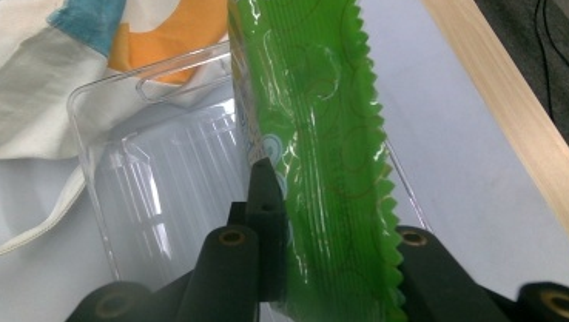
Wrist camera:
[request] Would you say the point at (x=481, y=177) sits under 510 mm away from the camera?
[reply] Yes.
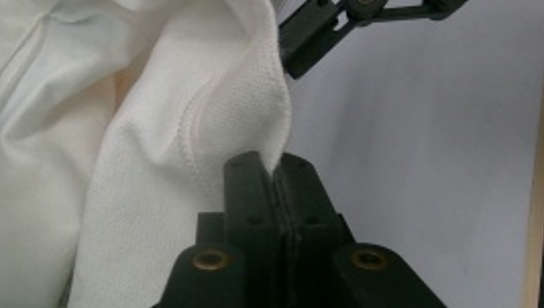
[request] Would you say the point at (x=255, y=255) sits under 40 mm away from the camera?
[reply] No.
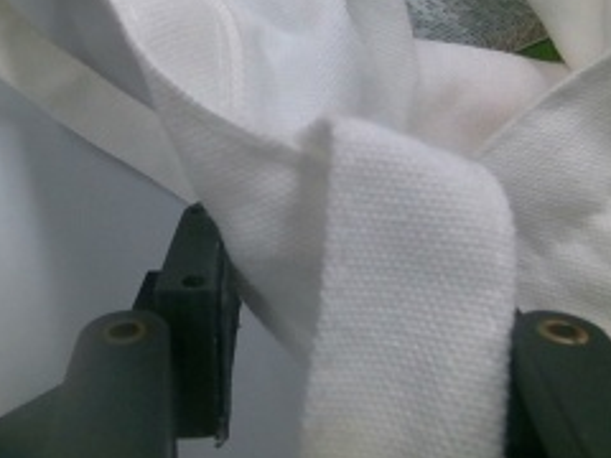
[request] Would you say the point at (x=339, y=296) sits under 31 mm away from the camera?
[reply] No.
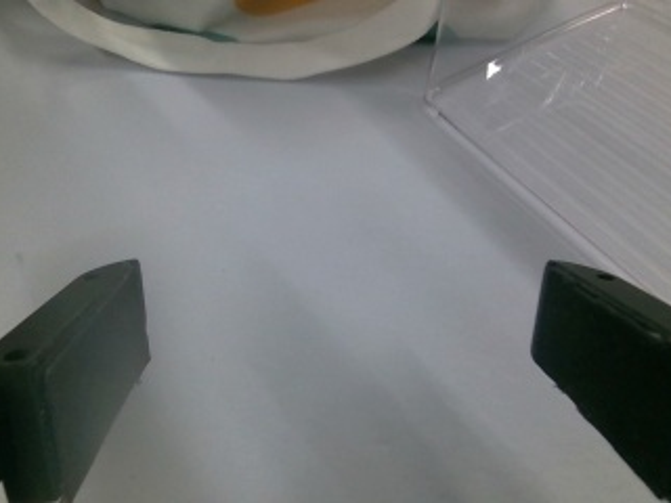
[request] Would you say the point at (x=661, y=323) sits under 100 mm away from the camera?
[reply] Yes.
